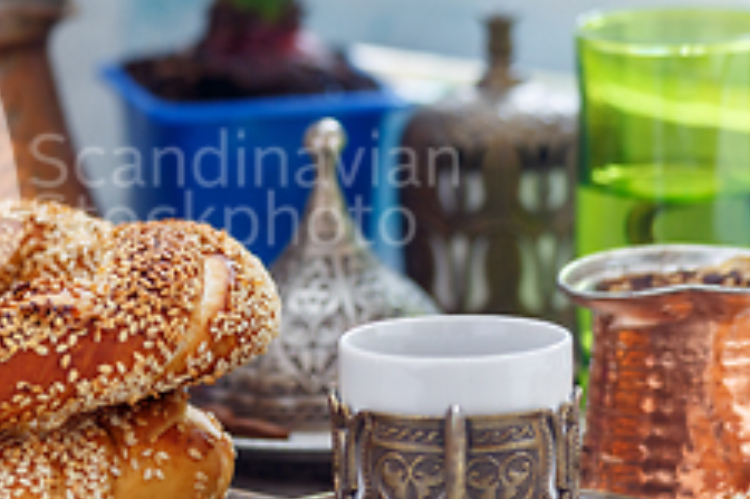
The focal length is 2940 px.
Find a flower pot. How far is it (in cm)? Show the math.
Pixel: (256, 159)
Edge pixels: (118, 162), (390, 172)
Size in the image = sqrt((390 - 118)^2 + (172 - 162)^2) = 272 px
Actual size: about 9.2 cm
Depth = focal length * actual size / size in the image = 2940 * 9.2 / 272 = 99.4 cm
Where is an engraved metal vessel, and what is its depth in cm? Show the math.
Pixel: (319, 303)
Edge pixels: (282, 426), (343, 128)
Size in the image = sqrt((343 - 282)^2 + (426 - 128)^2) = 304 px
Actual size: about 8.7 cm
Depth = focal length * actual size / size in the image = 2940 * 8.7 / 304 = 84.1 cm
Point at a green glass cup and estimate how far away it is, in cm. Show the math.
Pixel: (681, 128)
Edge pixels: (584, 366), (714, 8)
Size in the image = sqrt((714 - 584)^2 + (366 - 8)^2) = 381 px
Actual size: about 11.0 cm
Depth = focal length * actual size / size in the image = 2940 * 11.0 / 381 = 84.9 cm
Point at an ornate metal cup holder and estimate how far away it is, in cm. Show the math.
Pixel: (457, 497)
Edge pixels: (336, 493), (577, 497)
Size in the image = sqrt((577 - 336)^2 + (497 - 493)^2) = 241 px
Actual size: about 5.7 cm
Depth = focal length * actual size / size in the image = 2940 * 5.7 / 241 = 69.5 cm
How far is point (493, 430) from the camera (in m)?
0.695
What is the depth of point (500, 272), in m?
0.943
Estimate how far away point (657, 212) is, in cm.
85.5
